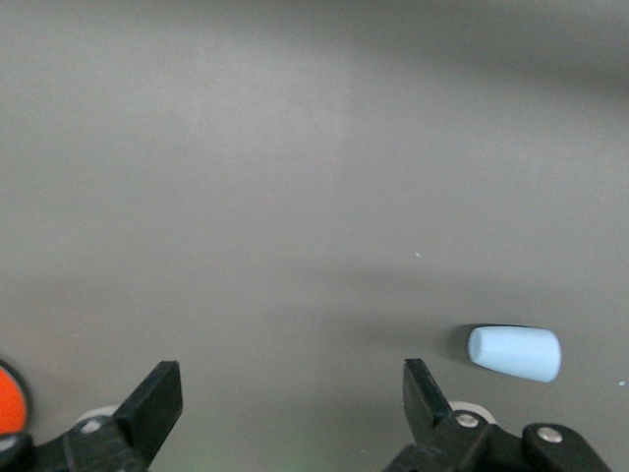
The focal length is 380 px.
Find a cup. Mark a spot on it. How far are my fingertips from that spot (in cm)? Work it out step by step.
Where the fingertips would meet: pixel (293, 384), depth ≈ 16.4 cm
Cup: pixel (515, 352), depth ≈ 54.5 cm
Ahead = object depth − fingertip depth = 54.5 − 16.4 = 38.1 cm
Right of the fingertips ≈ 29.6 cm
Down from the fingertips ≈ 10.0 cm
Straight-line distance = √(ahead² + right² + down²) = √(38.1² + 29.6² + 10.0²) = 49.3 cm
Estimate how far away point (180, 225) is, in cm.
57.1
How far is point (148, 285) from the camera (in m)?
0.587
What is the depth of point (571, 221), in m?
0.574
